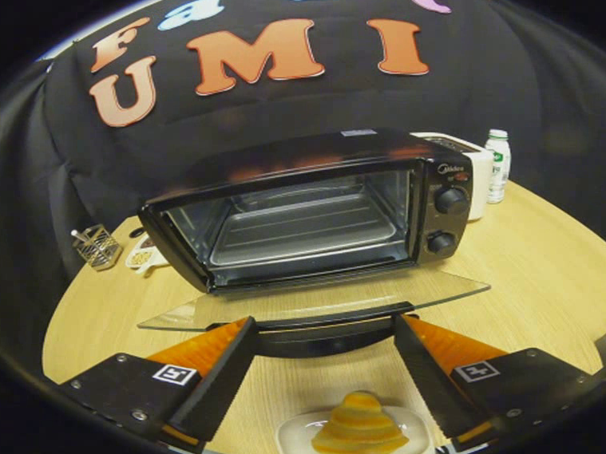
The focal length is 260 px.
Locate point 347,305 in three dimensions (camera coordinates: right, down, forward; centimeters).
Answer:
(5.7, 11.8, 32.4)

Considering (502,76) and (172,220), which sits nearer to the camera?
(172,220)

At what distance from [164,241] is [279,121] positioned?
1.975 feet

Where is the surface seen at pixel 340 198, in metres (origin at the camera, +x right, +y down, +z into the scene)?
(0.066, -0.059, 0.461)

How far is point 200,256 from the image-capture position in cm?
32.5

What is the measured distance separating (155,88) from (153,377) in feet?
3.002

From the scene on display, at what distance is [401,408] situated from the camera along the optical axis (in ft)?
0.588

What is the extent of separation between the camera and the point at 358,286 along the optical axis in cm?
34.9

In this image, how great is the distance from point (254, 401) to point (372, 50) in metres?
0.927

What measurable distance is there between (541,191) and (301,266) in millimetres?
1192

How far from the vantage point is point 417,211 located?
0.923 ft

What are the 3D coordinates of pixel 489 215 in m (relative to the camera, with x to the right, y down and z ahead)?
(0.390, -0.032, 0.449)

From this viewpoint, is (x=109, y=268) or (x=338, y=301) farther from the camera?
(x=109, y=268)

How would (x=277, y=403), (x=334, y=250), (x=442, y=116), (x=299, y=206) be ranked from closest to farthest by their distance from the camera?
(x=277, y=403) < (x=334, y=250) < (x=299, y=206) < (x=442, y=116)

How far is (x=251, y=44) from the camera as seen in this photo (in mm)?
565

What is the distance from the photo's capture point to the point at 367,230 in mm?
344

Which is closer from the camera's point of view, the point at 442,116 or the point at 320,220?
the point at 320,220

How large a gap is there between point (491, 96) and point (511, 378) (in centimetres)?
99.7

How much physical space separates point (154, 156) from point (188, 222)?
0.671 m

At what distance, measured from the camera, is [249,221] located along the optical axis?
17.36 inches

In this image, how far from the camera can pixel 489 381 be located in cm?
5.6

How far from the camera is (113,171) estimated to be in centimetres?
80.0

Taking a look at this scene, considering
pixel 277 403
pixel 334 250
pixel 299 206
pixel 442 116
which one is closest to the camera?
pixel 277 403
